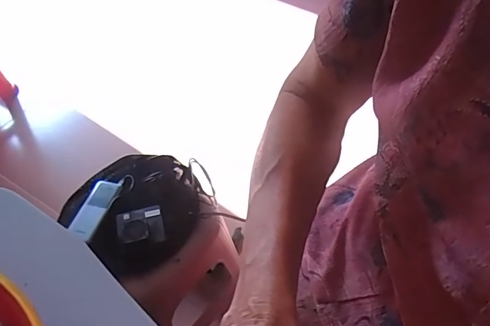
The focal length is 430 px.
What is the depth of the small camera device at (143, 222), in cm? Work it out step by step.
Edge pixels: (116, 225), (164, 225)
Actual size ≈ 8.1 cm
Apparent size = 164 − 116 = 48 px
Depth = focal length × actual size / apparent size = 430 × 8.1 / 48 = 72.6 cm
